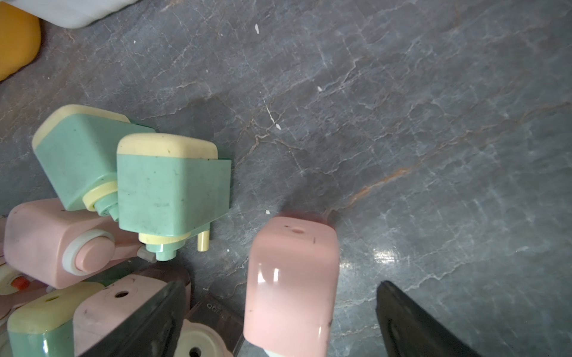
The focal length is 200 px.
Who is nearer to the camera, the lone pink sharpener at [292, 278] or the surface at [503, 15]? The lone pink sharpener at [292, 278]
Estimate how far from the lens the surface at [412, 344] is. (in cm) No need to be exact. 7 centimetres
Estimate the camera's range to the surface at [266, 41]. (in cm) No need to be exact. 19 centimetres
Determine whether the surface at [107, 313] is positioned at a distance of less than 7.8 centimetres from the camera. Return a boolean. False
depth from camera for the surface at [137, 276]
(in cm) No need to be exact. 19 centimetres
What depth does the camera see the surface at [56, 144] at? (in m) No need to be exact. 0.15 metres
